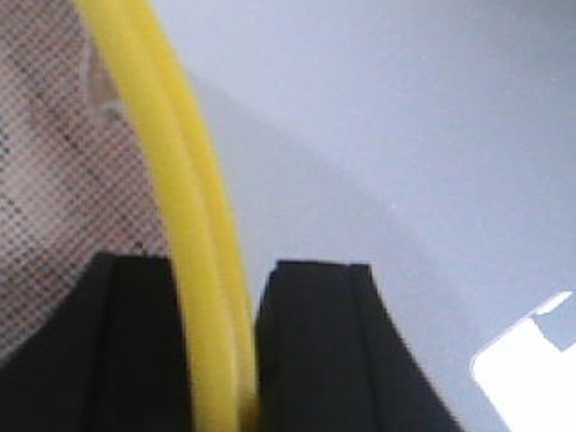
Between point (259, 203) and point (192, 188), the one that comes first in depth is point (192, 188).
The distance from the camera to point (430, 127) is 22.5 centimeters.
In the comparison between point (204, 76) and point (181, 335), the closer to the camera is point (181, 335).
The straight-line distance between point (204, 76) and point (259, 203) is 3.5 centimeters.
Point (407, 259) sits 22.3 centimeters from the camera.
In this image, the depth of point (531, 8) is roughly 23.0 centimeters.
